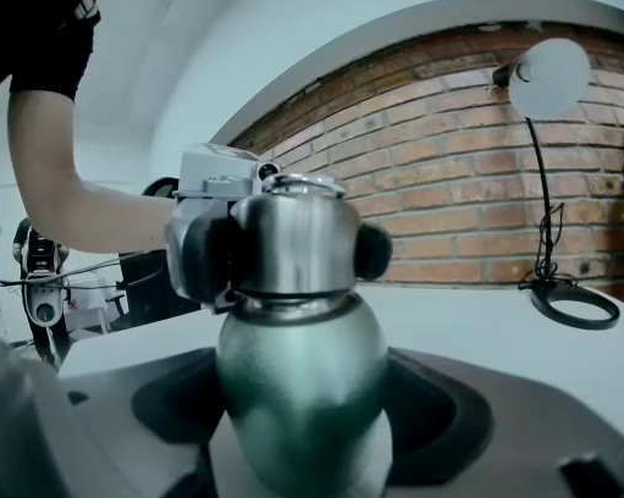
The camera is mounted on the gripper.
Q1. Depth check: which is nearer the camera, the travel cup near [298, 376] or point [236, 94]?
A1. travel cup near [298, 376]

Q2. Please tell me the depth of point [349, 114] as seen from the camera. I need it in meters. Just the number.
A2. 0.498

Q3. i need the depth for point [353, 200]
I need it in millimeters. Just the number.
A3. 517

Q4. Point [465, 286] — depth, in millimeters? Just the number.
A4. 355

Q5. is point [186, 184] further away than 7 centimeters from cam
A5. yes

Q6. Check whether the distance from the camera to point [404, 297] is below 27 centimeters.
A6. no

